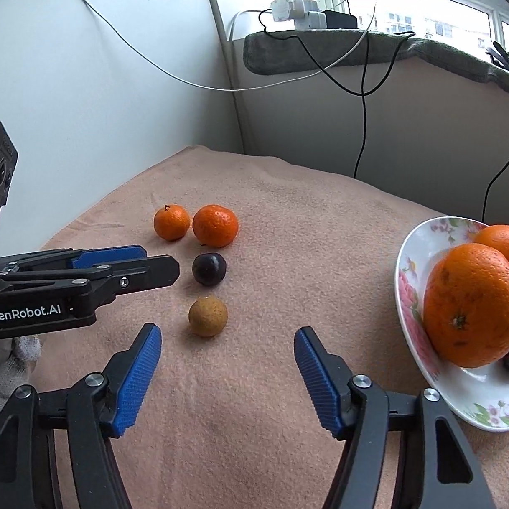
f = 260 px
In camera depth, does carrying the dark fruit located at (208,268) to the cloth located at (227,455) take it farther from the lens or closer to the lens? Closer
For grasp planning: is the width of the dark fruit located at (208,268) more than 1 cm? Yes
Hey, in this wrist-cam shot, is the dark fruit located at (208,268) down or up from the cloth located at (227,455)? Up
